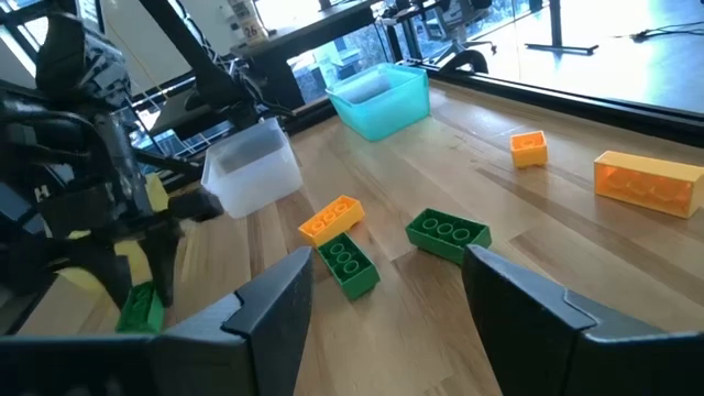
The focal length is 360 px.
Q1. If the green block located at 441,232 and the orange-yellow block located at 658,185 swapped places, which one would move leftward in the picture, the orange-yellow block located at 658,185 or the green block located at 441,232?
A1. the orange-yellow block

Q2. Could the gripper sweep through the whole left half of the photo and hit the orange-red block located at 529,143?
A2. no

Q3. Would the right arm have the shorter reach to the orange-red block located at 529,143, if arms stood at the photo's left and right edges?
A3. yes

Q4. If the arm must grab whichever item is horizontally nearer the left edge of the image, which does it take, the green block located at 441,232 or the orange-yellow block located at 658,185?
A4. the green block

